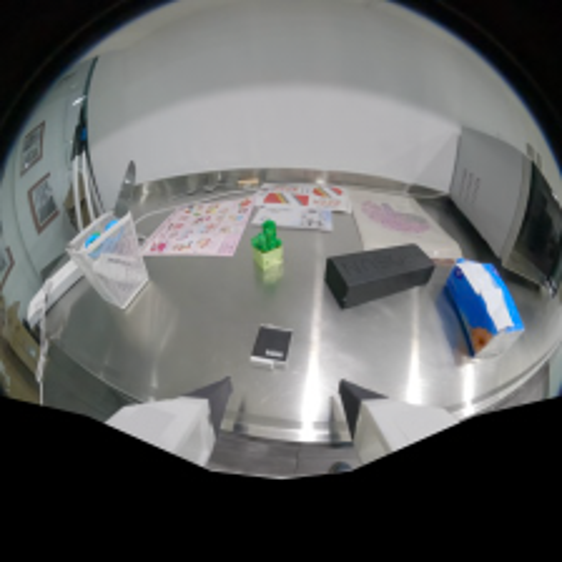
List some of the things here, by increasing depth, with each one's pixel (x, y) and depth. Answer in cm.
- black rectangular box: [272, 342]; 21.0 cm
- white mesh basket: [114, 267]; 22.2 cm
- black rectangular box: [355, 279]; 23.8 cm
- green cactus figurine: [267, 247]; 28.9 cm
- pink sticker sheet: [217, 227]; 40.0 cm
- white printed paper: [309, 219]; 40.4 cm
- white printed paper: [385, 222]; 40.4 cm
- white printed paper: [334, 199]; 47.7 cm

